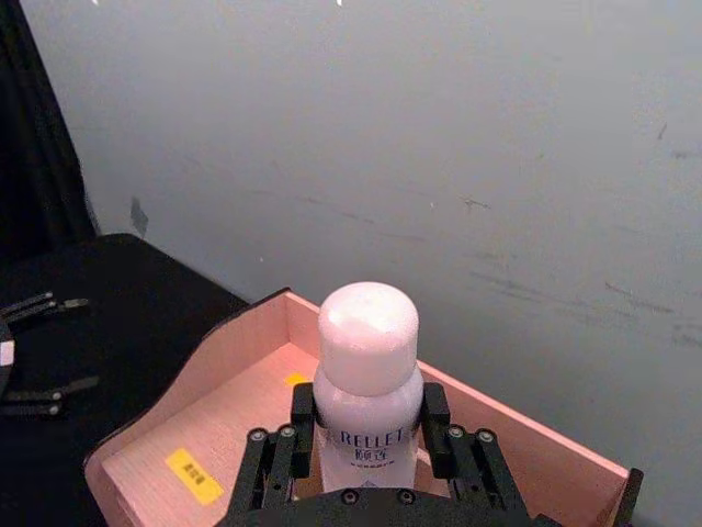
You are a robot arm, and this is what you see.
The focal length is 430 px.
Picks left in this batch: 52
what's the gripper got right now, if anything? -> It's holding a white bottle with a rounded cap.
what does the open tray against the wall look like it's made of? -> Light wood
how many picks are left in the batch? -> 52 picks
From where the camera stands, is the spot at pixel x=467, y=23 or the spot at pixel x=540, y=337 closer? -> The spot at pixel x=467, y=23.
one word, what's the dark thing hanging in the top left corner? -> Curtain
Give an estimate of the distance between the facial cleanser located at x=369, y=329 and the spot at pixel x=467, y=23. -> approx 9.6 inches
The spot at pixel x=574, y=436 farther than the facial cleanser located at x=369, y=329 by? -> by 8.7 inches
